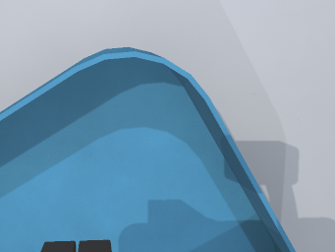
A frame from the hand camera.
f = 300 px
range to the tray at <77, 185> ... 190 mm
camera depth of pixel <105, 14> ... 166 mm
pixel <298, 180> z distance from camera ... 220 mm
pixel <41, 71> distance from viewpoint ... 168 mm
